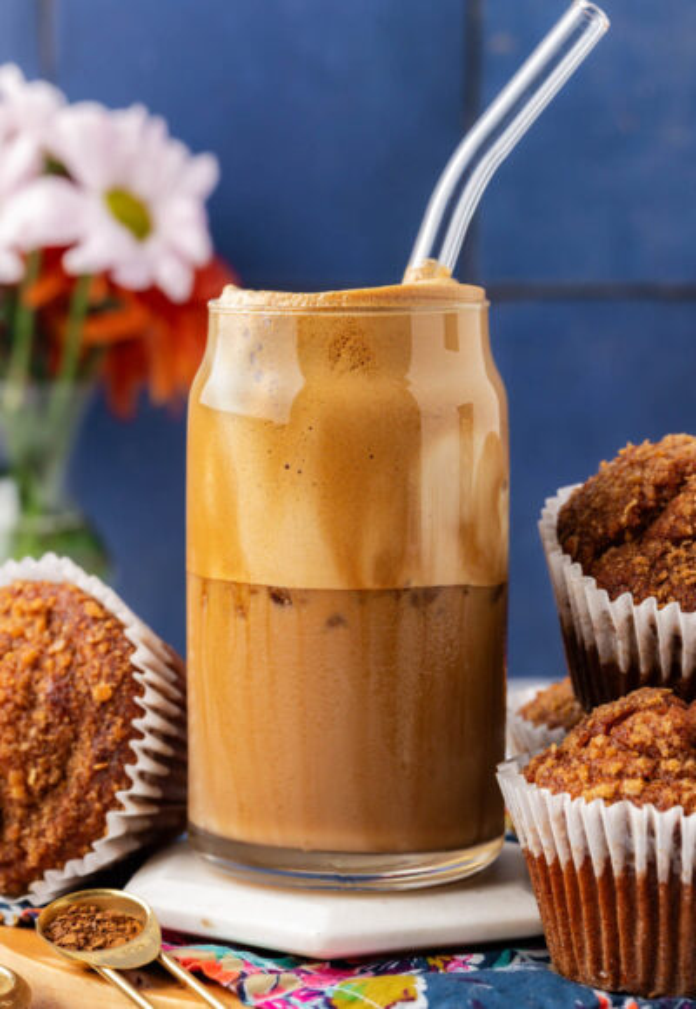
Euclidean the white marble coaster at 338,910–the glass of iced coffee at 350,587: 7 centimetres
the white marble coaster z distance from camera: 49 centimetres
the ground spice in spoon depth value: 50 centimetres
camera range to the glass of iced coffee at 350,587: 49 centimetres
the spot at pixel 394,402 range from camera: 49 centimetres
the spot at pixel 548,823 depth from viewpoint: 48 centimetres
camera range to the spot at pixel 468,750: 51 centimetres
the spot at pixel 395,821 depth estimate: 50 centimetres
